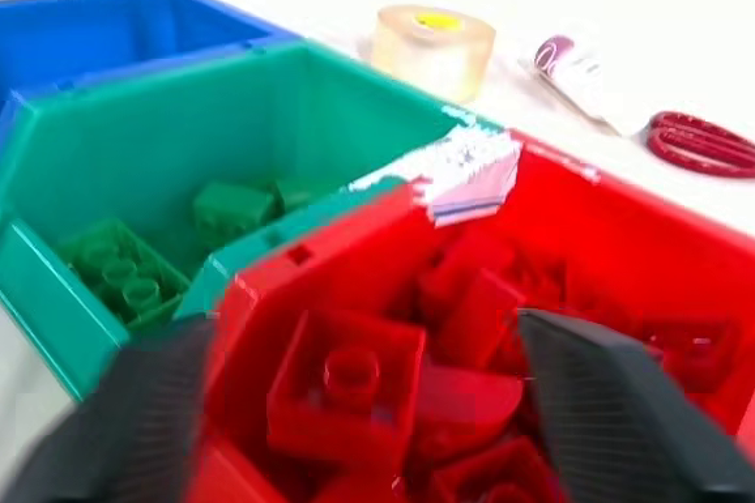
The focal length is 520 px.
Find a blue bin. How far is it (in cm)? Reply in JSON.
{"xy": [8, 52], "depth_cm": 27.7}
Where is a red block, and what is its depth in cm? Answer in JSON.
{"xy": [342, 396], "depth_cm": 13.2}
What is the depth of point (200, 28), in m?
0.320
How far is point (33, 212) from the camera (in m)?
0.196
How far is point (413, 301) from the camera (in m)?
0.198
